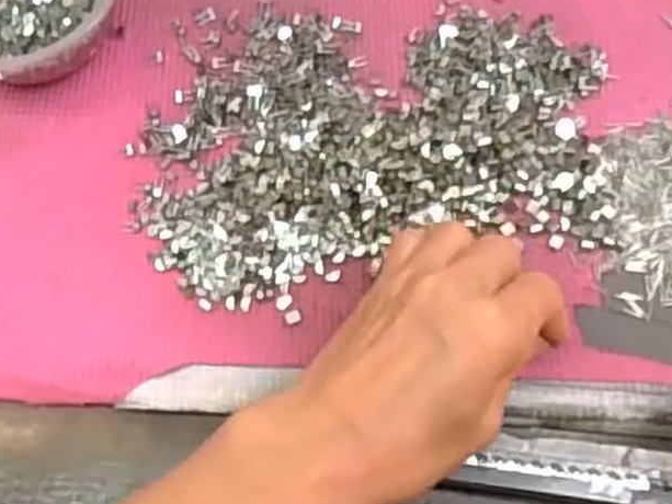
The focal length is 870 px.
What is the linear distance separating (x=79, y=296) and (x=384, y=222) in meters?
0.143

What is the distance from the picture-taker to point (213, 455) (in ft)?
1.020

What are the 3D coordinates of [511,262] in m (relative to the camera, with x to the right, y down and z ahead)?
(0.069, 0.004, 0.349)

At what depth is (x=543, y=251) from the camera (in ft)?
1.303

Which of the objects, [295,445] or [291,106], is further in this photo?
[291,106]

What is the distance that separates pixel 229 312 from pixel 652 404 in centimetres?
18.5

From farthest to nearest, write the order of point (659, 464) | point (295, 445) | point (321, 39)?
point (321, 39)
point (659, 464)
point (295, 445)

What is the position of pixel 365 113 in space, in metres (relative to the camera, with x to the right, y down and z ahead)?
(0.014, -0.068, 0.420)

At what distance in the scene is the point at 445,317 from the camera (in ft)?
1.015

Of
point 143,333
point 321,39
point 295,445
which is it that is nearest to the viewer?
point 295,445

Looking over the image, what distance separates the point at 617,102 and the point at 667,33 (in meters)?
0.050

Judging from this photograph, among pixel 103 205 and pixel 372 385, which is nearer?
pixel 372 385

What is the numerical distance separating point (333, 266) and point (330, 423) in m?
0.107

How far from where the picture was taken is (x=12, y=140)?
427mm

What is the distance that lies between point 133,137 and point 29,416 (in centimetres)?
13.7

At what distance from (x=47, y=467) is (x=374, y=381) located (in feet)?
0.543

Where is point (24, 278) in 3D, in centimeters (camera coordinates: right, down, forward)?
(-14.4, 1.2, 40.3)

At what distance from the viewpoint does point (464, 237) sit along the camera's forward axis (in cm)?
35.6

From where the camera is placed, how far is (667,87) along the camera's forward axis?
1.390 ft

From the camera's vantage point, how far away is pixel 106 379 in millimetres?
390

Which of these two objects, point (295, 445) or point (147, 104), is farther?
point (147, 104)

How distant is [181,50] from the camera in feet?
1.442

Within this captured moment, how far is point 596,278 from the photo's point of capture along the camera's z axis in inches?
15.49
